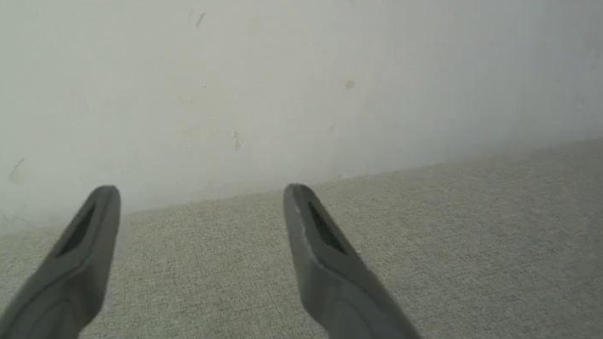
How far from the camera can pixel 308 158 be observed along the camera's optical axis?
1.625 ft

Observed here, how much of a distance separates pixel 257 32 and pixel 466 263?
10.57 inches

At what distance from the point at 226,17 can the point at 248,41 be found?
0.107 feet

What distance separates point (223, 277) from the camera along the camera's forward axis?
23.9 centimetres

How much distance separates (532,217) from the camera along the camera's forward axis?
0.980ft

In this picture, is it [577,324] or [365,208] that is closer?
[577,324]

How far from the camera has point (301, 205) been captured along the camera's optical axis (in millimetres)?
96

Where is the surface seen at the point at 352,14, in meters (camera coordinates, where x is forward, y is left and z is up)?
(0.424, -0.050, 0.155)

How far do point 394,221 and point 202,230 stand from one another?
0.129 meters

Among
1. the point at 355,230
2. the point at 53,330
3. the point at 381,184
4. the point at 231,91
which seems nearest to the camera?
the point at 53,330

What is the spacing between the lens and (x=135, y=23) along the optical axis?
352 millimetres

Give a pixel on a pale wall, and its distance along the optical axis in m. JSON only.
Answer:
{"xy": [186, 12], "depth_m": 0.363}

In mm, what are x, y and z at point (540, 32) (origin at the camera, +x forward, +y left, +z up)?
(516, -269, 157)

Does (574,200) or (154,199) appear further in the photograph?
(154,199)

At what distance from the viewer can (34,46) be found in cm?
32.9

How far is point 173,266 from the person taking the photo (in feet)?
0.814

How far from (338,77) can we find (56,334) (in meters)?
0.417

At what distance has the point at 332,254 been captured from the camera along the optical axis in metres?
0.082
